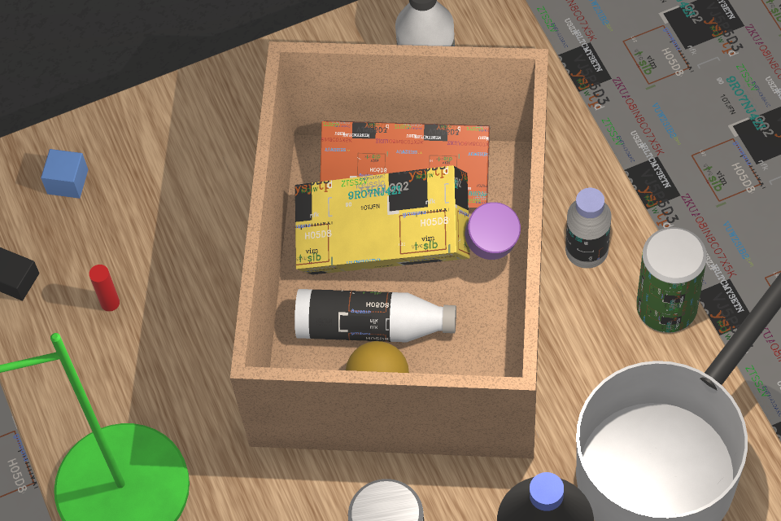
the box at x=381, y=221 depth estimate = 2.2 meters
depth to the surface at x=746, y=44 = 3.2 meters
lens-to-cylinder at x=104, y=287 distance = 2.2 meters
Euclidean the can at x=670, y=279–the cube at x=64, y=173 = 0.7 meters
the cube at x=64, y=173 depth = 2.3 meters
sensor-to-surface at x=474, y=326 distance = 2.2 meters
the can at x=670, y=279 range from camera = 2.1 meters
